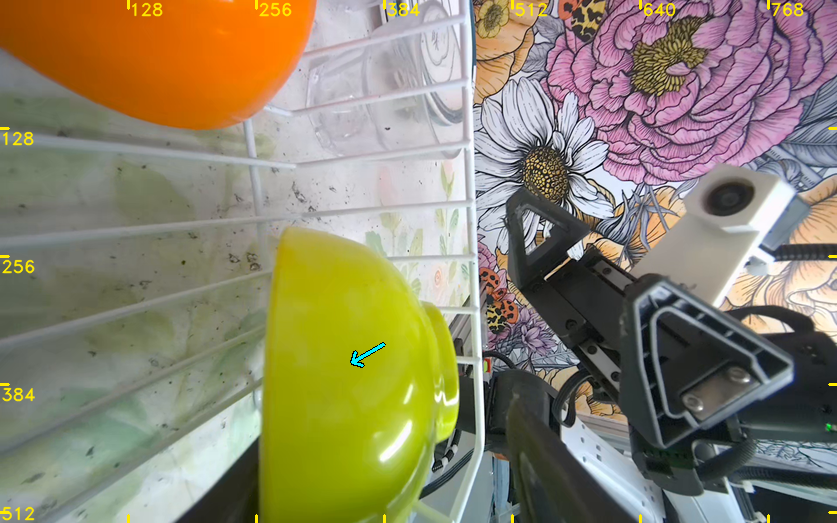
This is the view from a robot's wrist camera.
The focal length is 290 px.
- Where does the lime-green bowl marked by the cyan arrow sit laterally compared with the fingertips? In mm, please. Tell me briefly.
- Around 12 millimetres to the left.
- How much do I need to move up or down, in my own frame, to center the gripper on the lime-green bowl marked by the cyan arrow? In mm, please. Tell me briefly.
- A correction of 36 millimetres up.
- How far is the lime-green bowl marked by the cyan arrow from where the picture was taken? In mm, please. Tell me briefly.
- 67 millimetres or so.
